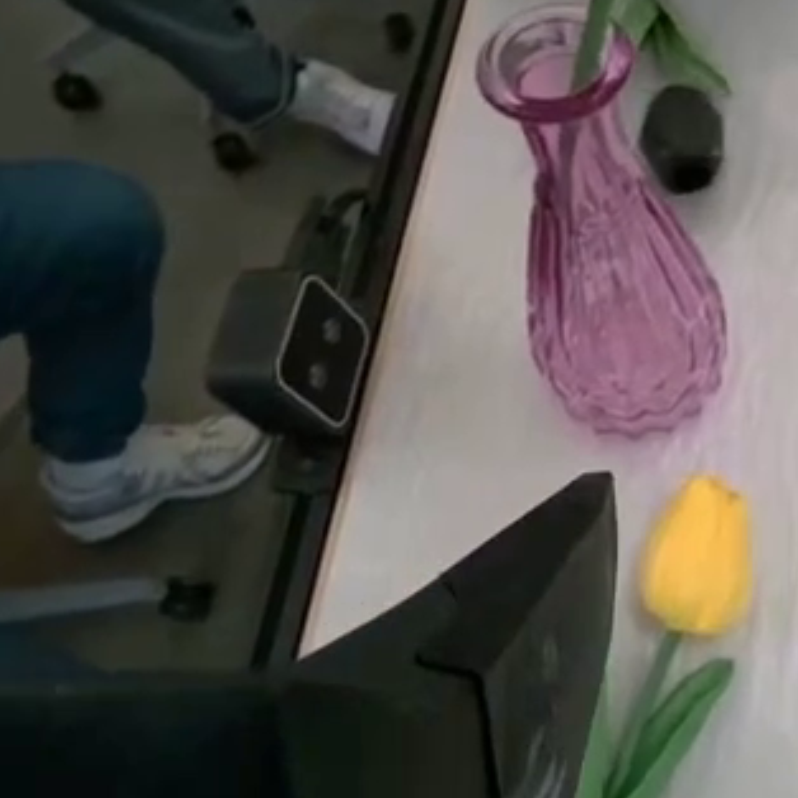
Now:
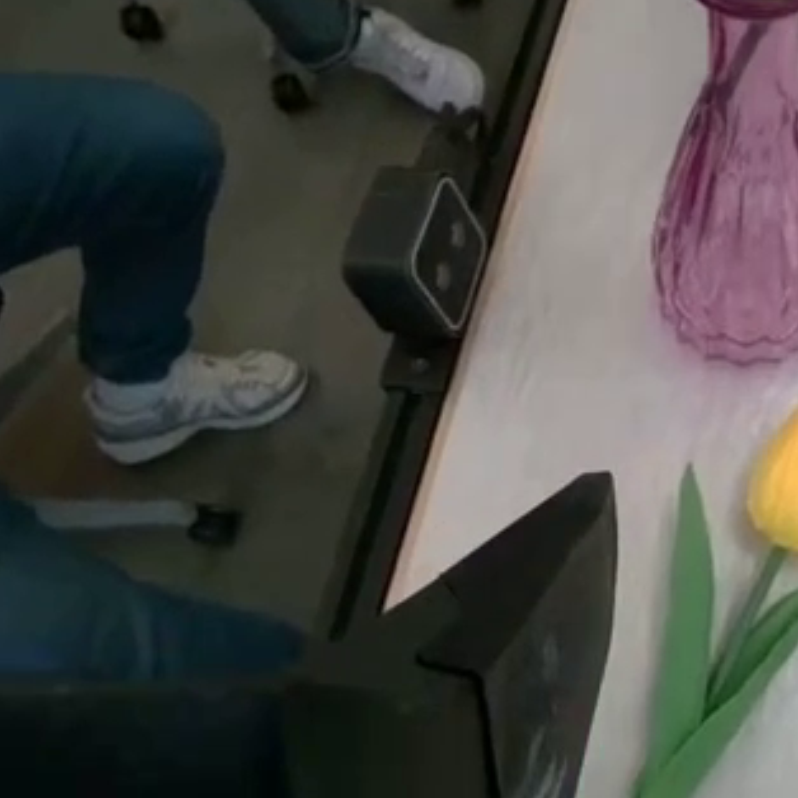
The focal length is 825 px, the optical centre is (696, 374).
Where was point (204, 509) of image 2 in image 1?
[175, 583]
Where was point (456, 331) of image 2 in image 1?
[340, 428]
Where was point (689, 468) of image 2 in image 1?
hidden
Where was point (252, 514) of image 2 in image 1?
[225, 584]
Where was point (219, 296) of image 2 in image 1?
[175, 363]
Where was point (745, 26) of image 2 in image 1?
[558, 128]
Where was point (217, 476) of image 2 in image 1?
[186, 547]
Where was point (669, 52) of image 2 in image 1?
hidden
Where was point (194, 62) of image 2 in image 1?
[133, 128]
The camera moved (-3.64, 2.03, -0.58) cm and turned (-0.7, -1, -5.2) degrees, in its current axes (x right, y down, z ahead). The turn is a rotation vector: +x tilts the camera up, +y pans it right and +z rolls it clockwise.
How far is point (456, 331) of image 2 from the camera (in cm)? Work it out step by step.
Match in image 1: (340, 428)
Lens distortion: small
Corrected for the turn = (340, 428) rotated by (0.7, 1, 5.2) degrees = (354, 386)
Shift in x = 354 - 456 = -102 px
Pixels from centre = 354 - 696 = -342 px
Depth = (focal length * move right - pixels from centre * move ahead) / shift = (825 * (-3.64) - (-342) * (-0.58)) / (-102) = (-3003 - 198.36) / (-102) = -3201.36 / (-102) = 31.4 cm
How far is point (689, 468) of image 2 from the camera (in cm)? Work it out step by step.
Match in image 1: hidden, so can't triangulate
Depth by eye: about 28.2 cm
